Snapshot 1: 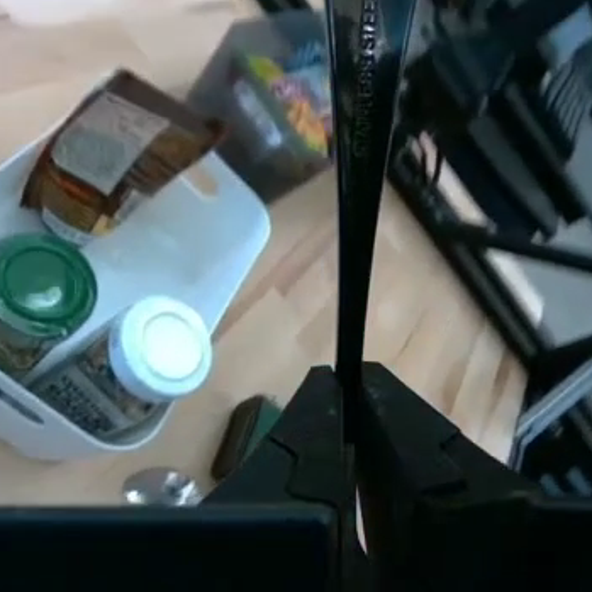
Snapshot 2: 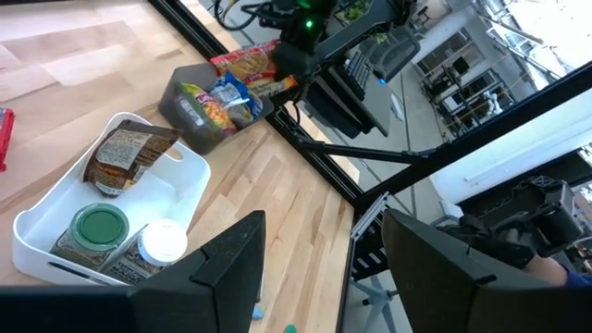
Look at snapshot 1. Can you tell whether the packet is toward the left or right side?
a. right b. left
b
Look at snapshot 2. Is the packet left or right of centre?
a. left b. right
a
